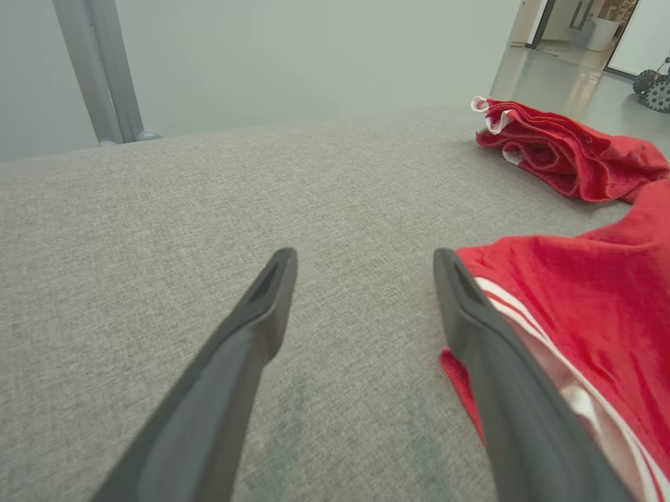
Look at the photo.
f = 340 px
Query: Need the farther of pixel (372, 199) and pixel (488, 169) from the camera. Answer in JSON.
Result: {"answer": "pixel (488, 169)"}
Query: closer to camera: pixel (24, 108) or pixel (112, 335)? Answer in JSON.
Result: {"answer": "pixel (112, 335)"}
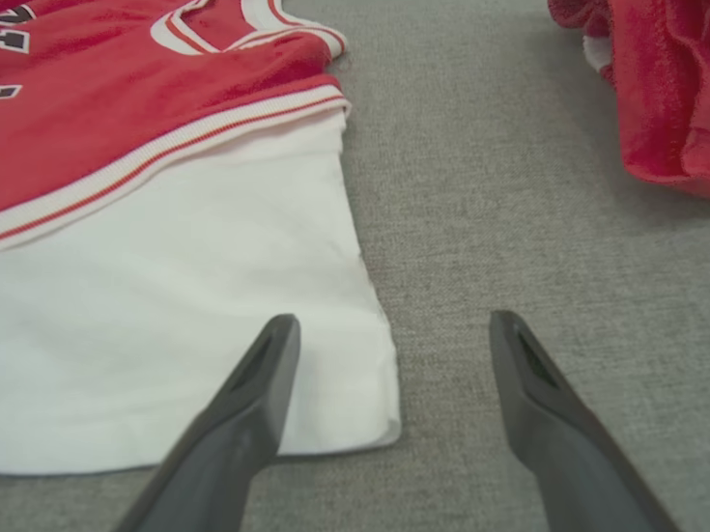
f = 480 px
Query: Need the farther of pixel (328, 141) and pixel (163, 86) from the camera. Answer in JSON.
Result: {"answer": "pixel (163, 86)"}
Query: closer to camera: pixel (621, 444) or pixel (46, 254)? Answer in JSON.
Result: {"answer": "pixel (621, 444)"}
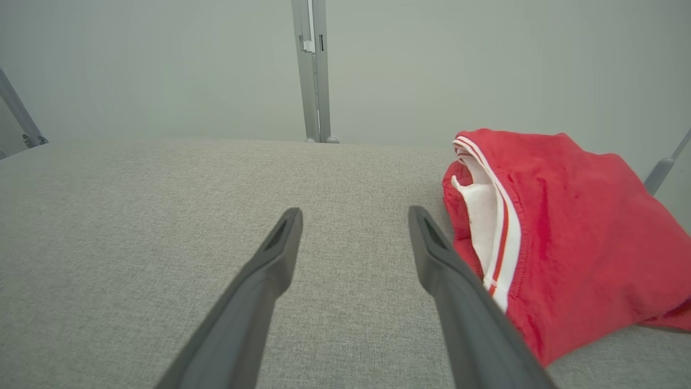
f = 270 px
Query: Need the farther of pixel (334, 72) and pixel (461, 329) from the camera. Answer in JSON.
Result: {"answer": "pixel (334, 72)"}
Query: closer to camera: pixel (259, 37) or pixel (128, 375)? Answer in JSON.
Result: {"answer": "pixel (128, 375)"}
